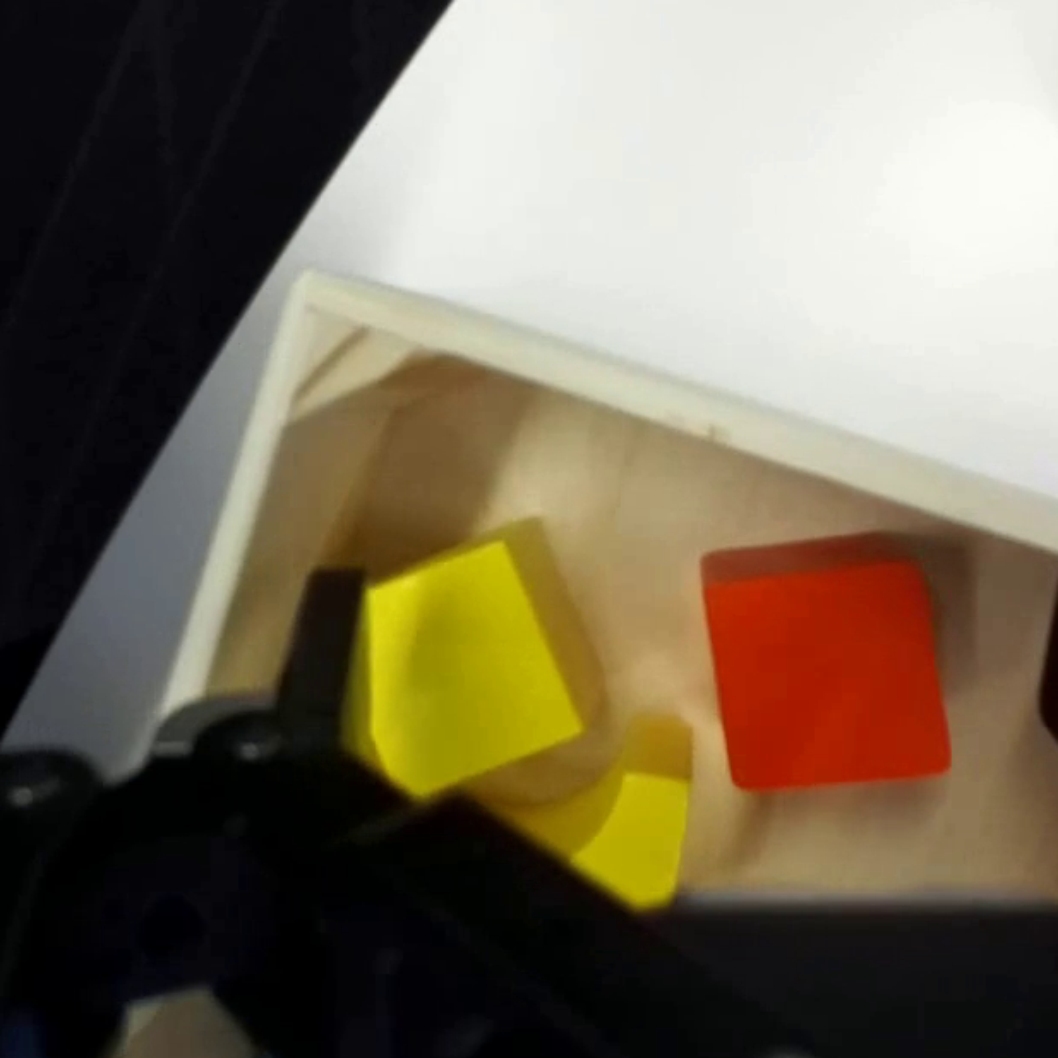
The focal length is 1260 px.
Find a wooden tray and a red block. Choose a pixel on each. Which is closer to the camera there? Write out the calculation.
Wooden tray: at (837, 460), depth ≈ 13.8 cm
Red block: at (834, 671), depth ≈ 16.6 cm
Depths: 13.8 < 16.6
Closer to the camera: wooden tray
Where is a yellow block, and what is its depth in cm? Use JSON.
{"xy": [460, 671], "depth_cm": 17.3}
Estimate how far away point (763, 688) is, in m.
0.168
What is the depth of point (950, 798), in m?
0.193
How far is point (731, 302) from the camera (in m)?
0.194
